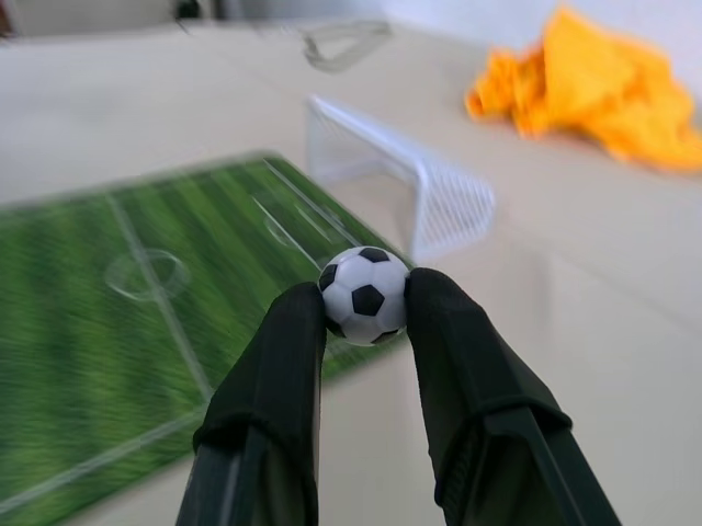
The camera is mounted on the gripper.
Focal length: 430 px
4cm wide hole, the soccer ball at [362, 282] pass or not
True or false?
True.
